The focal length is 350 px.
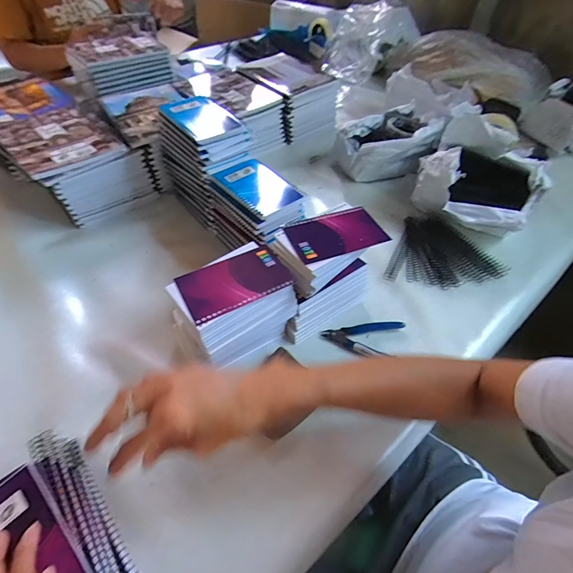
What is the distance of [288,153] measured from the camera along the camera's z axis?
0.855m

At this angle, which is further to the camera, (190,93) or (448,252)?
(190,93)

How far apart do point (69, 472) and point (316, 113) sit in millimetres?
818

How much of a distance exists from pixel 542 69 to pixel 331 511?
125.8cm

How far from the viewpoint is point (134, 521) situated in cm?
34.5

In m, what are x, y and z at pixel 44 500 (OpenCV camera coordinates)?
(-0.209, 0.185, 0.304)

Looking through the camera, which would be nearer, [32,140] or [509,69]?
[32,140]

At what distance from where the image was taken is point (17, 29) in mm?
1040

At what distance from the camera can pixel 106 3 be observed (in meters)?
1.138

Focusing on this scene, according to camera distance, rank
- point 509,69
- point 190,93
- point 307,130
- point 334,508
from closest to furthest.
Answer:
1. point 334,508
2. point 190,93
3. point 307,130
4. point 509,69

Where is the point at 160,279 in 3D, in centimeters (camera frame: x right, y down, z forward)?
(-19.5, -1.0, 54.5)

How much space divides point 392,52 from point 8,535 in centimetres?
132.1

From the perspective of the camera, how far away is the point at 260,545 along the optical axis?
13.69 inches

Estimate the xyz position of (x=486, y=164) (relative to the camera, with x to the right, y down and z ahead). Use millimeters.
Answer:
(382, -232, 673)

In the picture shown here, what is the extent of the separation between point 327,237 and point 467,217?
11.82 inches

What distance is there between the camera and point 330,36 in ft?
3.672

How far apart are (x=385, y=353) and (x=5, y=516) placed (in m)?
0.423

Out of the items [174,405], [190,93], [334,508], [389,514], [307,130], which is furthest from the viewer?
[307,130]

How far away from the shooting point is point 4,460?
375 millimetres

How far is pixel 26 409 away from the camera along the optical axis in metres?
0.418

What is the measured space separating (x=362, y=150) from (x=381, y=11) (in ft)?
2.085

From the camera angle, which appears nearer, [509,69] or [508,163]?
[508,163]

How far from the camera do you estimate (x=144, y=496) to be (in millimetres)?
352
